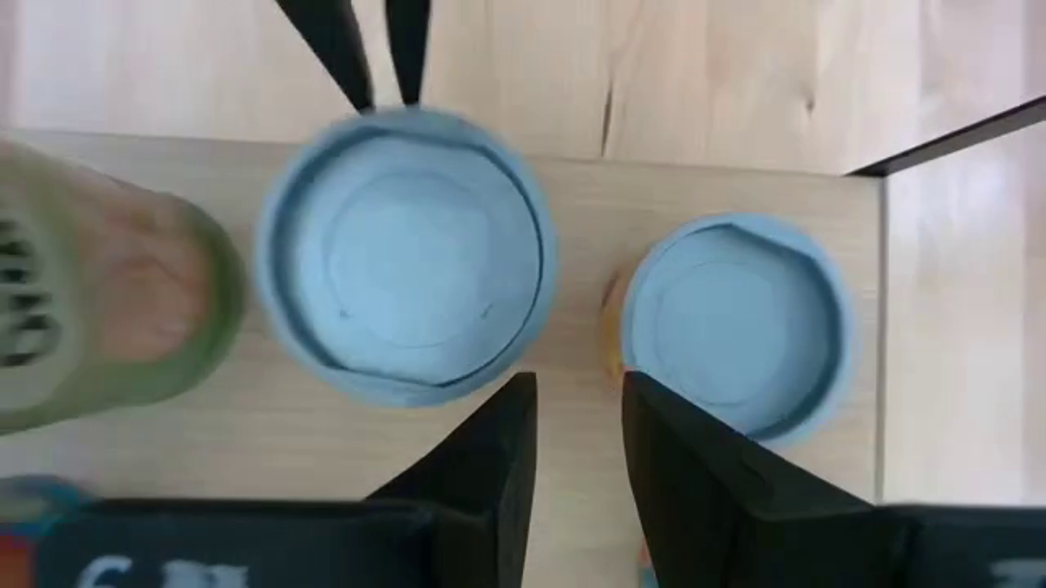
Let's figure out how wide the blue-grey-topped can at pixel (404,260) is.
6.4 cm
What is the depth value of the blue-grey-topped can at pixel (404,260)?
11.9 cm
